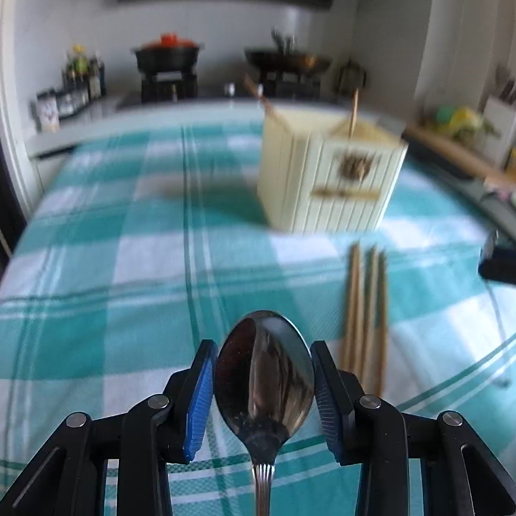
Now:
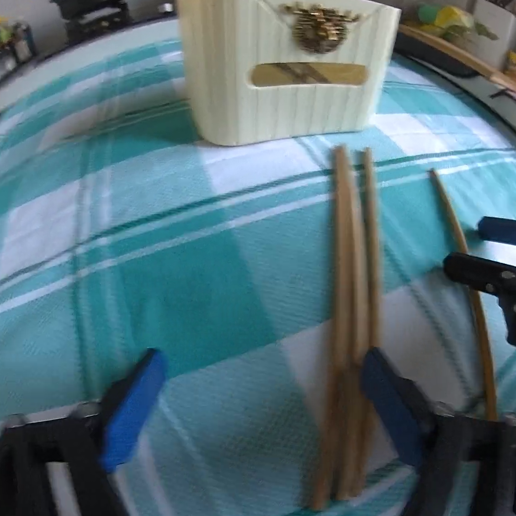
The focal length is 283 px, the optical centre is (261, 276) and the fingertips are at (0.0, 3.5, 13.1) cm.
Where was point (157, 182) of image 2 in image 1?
[242, 249]
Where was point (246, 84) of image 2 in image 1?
[306, 198]
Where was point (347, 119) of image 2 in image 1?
[362, 223]
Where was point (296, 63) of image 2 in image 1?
[337, 188]
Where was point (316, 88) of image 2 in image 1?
[346, 203]
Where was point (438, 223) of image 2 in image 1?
[414, 295]
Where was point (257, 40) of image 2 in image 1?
[317, 174]
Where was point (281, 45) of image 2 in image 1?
[330, 178]
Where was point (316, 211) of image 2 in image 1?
[339, 281]
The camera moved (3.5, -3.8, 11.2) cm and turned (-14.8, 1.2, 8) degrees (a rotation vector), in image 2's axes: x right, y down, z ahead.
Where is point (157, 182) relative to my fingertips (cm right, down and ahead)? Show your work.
In image 1: (242, 249)
Lens distortion: too large to triangulate
Depth ≈ 17.9 cm
Right of the camera ≈ -7.2 cm
Down from the camera ≈ -6.5 cm
From the fingertips = (right, down, depth) − fingertips = (-7.2, -6.5, 17.9) − (0.0, 3.5, 13.1) = (-7.2, -10.0, 4.8) cm
Between the fingers? no
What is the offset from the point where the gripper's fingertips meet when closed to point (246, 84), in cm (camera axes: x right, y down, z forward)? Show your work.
In image 1: (306, 198)
Lens distortion: too large to triangulate
Depth ≈ 15.6 cm
Right of the camera ≈ -1.0 cm
Down from the camera ≈ -12.7 cm
From the fingertips = (right, down, depth) − fingertips = (-1.0, -12.7, 15.6) − (0.0, 3.5, 13.1) = (-1.0, -16.2, 2.5) cm
Between the fingers? no
